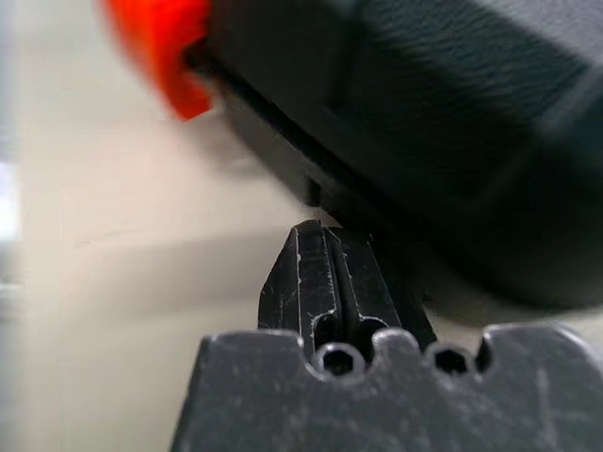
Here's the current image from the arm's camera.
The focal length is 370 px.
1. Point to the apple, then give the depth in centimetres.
Can't see any apple.
